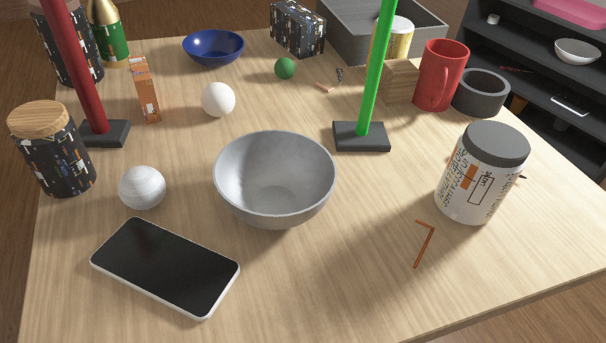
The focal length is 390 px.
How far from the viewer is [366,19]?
970mm

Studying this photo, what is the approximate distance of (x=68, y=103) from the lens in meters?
0.66

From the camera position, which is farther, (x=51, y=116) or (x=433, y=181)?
(x=433, y=181)

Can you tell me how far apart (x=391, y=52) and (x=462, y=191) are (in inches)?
13.19

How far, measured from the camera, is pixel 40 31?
0.61 metres

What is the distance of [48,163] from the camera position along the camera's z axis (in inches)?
18.12

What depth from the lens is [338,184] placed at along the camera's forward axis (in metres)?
0.56

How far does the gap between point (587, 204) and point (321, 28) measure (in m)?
0.56

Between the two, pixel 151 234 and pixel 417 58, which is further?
pixel 417 58

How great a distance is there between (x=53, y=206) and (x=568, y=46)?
73.30 inches

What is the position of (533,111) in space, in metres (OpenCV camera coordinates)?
(1.092, -0.283, 1.839)

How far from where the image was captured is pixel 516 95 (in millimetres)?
1803

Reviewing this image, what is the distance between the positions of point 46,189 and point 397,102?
565 millimetres

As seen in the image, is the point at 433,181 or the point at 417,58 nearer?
the point at 433,181

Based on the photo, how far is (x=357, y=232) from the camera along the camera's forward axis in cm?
50.1

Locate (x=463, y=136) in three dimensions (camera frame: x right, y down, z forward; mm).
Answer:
(196, -43, 474)

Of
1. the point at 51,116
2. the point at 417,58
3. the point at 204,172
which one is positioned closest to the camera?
the point at 51,116

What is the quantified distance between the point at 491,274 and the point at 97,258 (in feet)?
1.52

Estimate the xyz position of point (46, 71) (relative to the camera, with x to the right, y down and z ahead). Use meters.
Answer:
(-1.590, -0.623, 2.409)

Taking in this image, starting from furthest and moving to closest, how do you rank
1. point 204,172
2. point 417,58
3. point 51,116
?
point 417,58 > point 204,172 > point 51,116

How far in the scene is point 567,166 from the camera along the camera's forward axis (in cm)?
62.3

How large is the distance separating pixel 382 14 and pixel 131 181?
0.37 m

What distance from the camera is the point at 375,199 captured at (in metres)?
0.54
